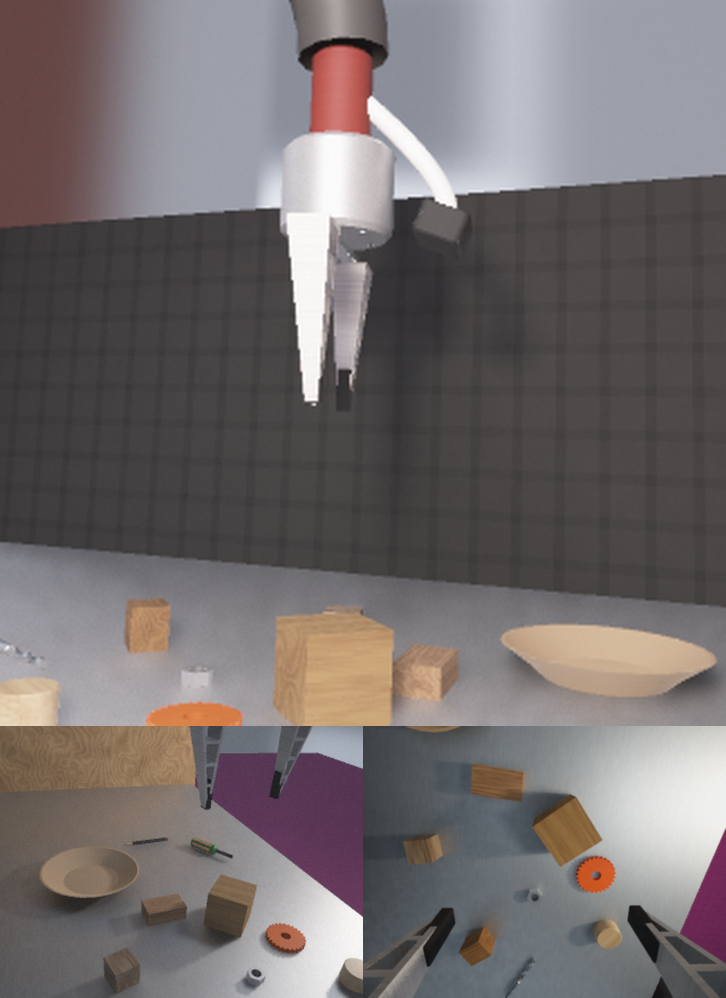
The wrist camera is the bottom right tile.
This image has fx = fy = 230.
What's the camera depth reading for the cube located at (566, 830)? 0.249 m
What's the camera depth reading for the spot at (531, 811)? 0.297 m
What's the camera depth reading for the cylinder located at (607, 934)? 0.335 m
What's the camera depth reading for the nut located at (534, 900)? 0.334 m
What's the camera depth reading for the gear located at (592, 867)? 0.316 m
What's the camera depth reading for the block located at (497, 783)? 0.265 m
